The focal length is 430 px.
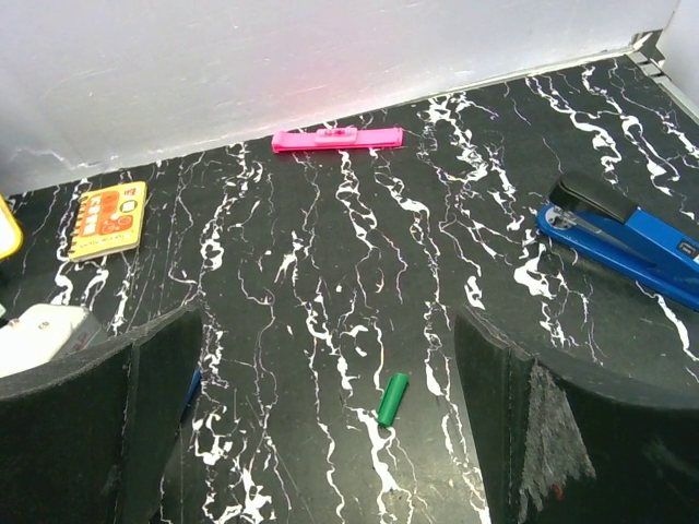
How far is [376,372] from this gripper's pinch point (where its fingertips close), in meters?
0.217

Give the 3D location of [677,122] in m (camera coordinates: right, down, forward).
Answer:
(0.353, -0.154, 0.458)

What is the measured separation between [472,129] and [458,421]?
0.338 metres

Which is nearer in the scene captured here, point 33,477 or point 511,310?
point 33,477

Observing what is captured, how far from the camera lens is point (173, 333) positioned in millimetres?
122

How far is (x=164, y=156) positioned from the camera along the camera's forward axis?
1.864 ft

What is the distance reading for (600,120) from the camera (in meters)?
0.479

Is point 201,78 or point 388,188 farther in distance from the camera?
point 201,78

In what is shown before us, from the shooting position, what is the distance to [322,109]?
0.560m

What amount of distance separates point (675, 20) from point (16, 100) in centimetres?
80.9

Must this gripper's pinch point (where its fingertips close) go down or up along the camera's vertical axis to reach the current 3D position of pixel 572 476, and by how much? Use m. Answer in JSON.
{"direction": "down", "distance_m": 0.020}

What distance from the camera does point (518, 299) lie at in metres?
0.370

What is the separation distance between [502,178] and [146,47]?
16.54 inches

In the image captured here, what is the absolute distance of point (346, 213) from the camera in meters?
0.458

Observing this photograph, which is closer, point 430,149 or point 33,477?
point 33,477

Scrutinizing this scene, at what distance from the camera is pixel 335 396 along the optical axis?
34.6 centimetres

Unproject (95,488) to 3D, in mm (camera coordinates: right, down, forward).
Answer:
(-50, 44, 84)

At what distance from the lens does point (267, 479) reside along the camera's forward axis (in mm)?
318

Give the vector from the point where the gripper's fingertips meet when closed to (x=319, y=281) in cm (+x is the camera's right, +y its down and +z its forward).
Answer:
(-2.1, -0.2, 26.4)

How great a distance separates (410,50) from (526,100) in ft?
0.508

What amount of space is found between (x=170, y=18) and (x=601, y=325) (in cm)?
52.0

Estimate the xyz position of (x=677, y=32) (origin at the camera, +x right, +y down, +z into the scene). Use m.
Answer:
(0.408, -0.291, 0.531)

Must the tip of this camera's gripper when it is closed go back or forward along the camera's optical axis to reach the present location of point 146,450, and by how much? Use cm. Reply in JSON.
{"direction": "back", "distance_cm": 4.4}

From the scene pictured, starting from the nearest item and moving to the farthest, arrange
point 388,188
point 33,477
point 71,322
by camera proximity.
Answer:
point 33,477, point 71,322, point 388,188

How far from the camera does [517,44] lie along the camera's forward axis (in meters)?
0.535

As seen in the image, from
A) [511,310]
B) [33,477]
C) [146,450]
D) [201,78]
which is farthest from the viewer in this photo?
[201,78]

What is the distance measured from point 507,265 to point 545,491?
12.89 inches
